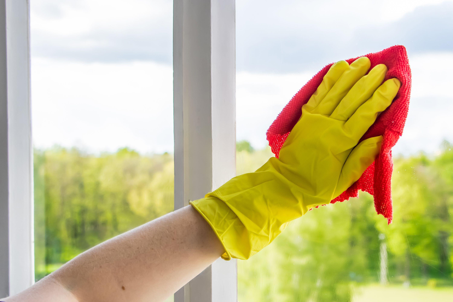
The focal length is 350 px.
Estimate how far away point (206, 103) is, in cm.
51.5
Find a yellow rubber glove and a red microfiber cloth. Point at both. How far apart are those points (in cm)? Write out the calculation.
Yellow rubber glove: at (305, 161), depth ≈ 39.0 cm
Red microfiber cloth: at (380, 127), depth ≈ 36.9 cm
Difference across the image ≈ 8.3 cm
Depth difference = 39.0 - 36.9 = 2.1 cm
Straight-line distance = √(difference across the image² + depth difference²) = √(8.3² + 2.1²) = 8.6 cm
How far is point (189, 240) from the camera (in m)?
0.388
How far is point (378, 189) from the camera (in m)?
0.364
